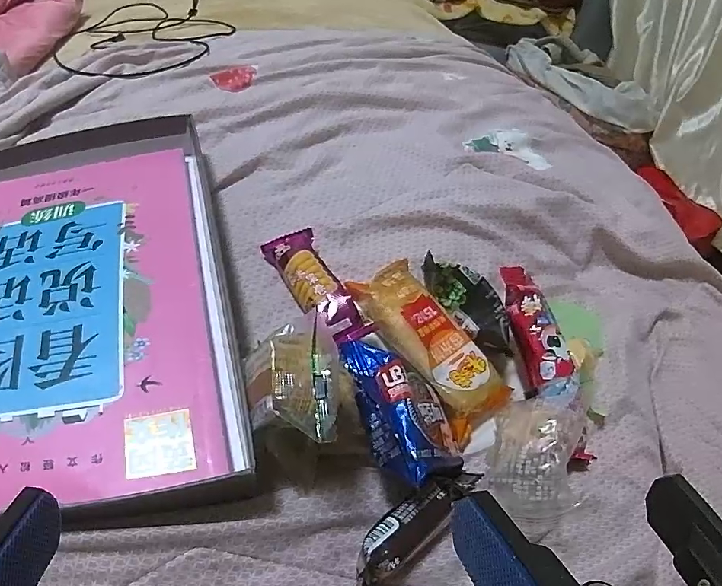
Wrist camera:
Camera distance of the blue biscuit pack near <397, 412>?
The camera is 18.6 cm from the blue biscuit pack near <397, 412>.
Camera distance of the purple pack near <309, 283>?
The camera is 25.0 cm from the purple pack near <309, 283>.
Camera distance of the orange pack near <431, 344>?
The camera is 23.2 cm from the orange pack near <431, 344>.
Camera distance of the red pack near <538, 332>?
The camera is 23.9 cm from the red pack near <538, 332>.
